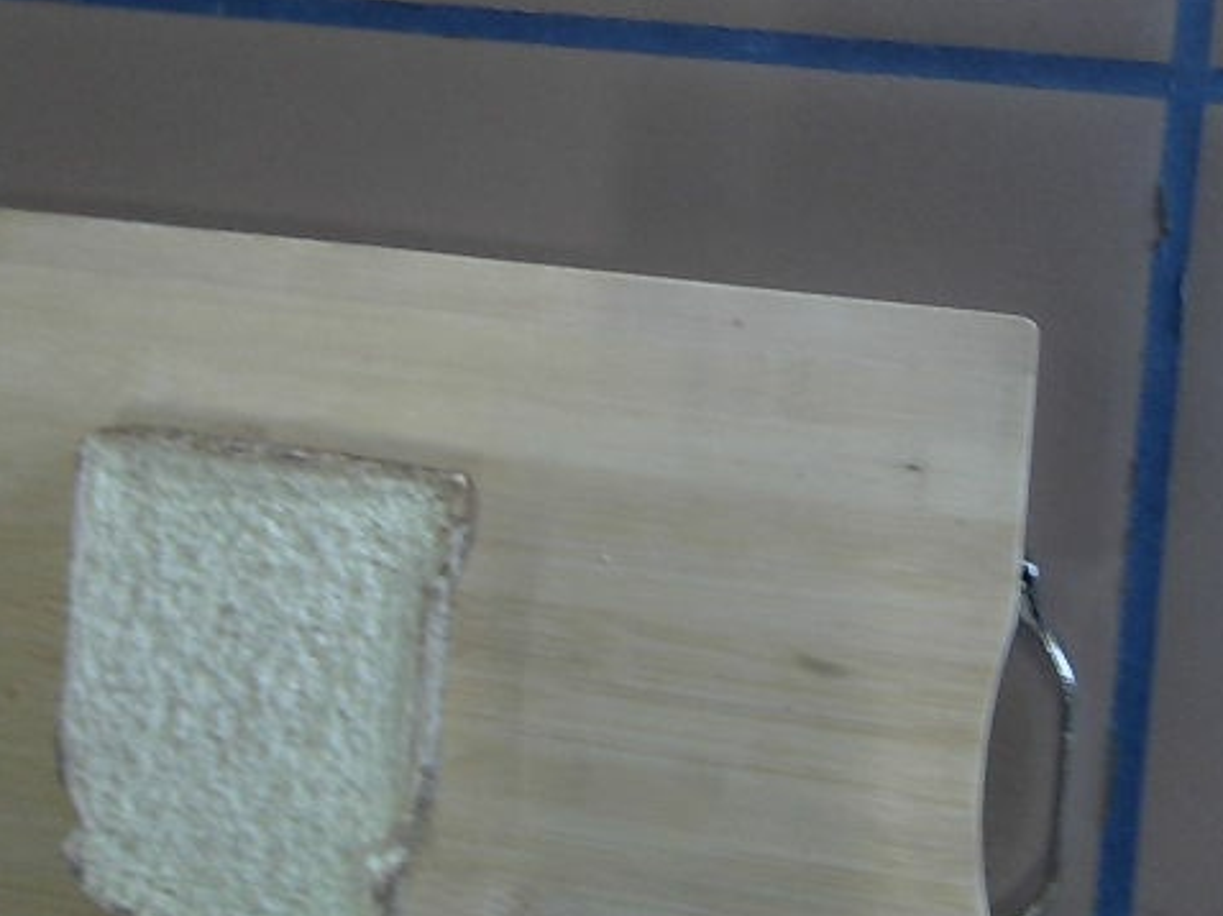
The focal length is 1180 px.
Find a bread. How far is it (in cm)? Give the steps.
Position in the image: (257, 605)
Opposite edges: (68, 668), (438, 702)
Size in pixels = sqrt((438 - 68)^2 + (702 - 668)^2) = 372 px
True size ≈ 10.5 cm
Depth = focal length * true size / size in pixels = 1180 * 10.5 / 372 = 33.3 cm
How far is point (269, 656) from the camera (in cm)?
32.8
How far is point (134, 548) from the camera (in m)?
0.33
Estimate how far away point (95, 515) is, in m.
0.33
